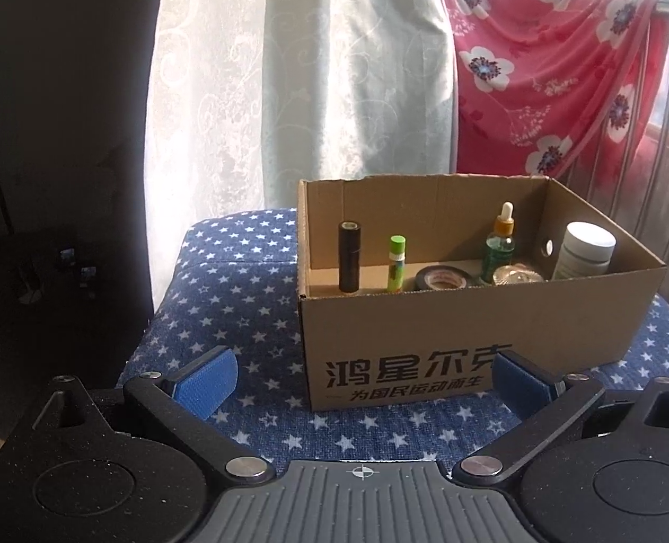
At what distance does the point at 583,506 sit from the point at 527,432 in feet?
0.081

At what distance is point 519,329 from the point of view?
0.262 meters

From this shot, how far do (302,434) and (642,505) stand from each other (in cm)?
25.6

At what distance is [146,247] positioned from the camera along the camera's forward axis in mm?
389

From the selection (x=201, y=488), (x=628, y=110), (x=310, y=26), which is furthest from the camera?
(x=628, y=110)

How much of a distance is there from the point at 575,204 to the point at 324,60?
0.715 m

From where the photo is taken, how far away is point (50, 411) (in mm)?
72

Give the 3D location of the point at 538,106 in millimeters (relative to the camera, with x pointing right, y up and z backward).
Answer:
(705, 575, -1171)

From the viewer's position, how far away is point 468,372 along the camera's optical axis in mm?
282

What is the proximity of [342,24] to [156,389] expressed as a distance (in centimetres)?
104.8

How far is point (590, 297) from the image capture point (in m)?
0.252

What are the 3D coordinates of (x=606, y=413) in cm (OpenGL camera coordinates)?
(6.5, -3.6, -7.6)

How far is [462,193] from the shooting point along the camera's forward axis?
42.8 centimetres

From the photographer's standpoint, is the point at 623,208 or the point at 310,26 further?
the point at 623,208

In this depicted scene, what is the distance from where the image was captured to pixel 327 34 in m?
0.829

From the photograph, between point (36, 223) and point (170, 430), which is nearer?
point (170, 430)

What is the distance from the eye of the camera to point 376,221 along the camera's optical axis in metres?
0.438

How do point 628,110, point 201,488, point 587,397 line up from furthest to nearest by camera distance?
1. point 628,110
2. point 587,397
3. point 201,488

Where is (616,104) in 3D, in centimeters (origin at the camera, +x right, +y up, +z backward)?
(94.7, 56.7, -100.9)

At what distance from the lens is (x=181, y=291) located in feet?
1.432

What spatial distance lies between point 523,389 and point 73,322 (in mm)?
1383

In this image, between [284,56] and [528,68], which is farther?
[528,68]

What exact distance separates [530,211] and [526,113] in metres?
1.012
